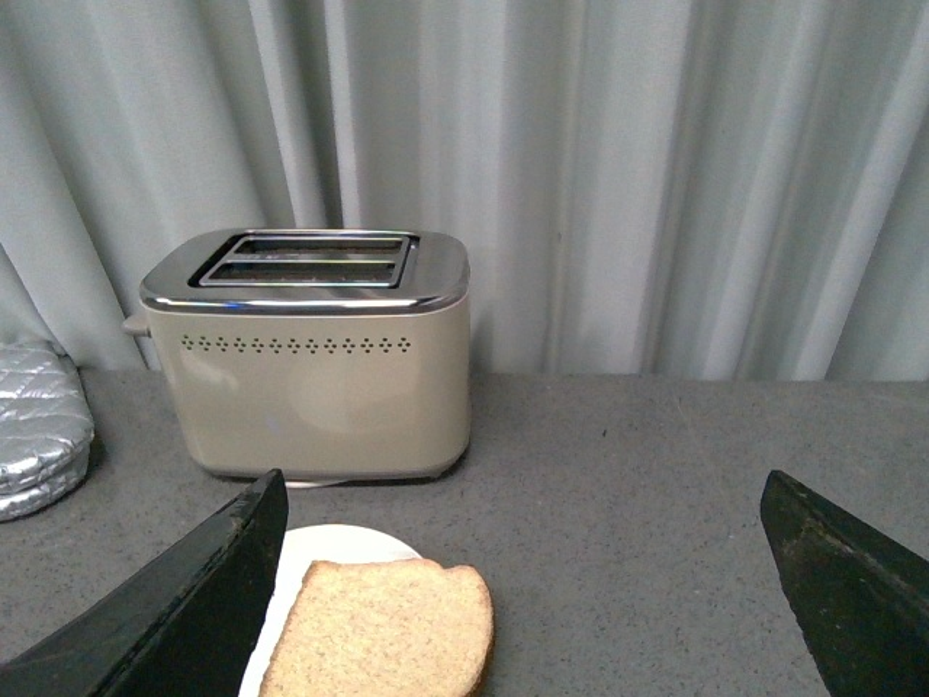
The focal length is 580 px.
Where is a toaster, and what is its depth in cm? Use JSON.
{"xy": [311, 347], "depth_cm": 42.2}
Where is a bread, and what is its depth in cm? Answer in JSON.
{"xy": [392, 628], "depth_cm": 36.0}
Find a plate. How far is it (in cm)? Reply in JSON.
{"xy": [334, 543], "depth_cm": 43.6}
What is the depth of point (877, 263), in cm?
61.5
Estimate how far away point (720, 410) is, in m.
0.605
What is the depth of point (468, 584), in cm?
37.3
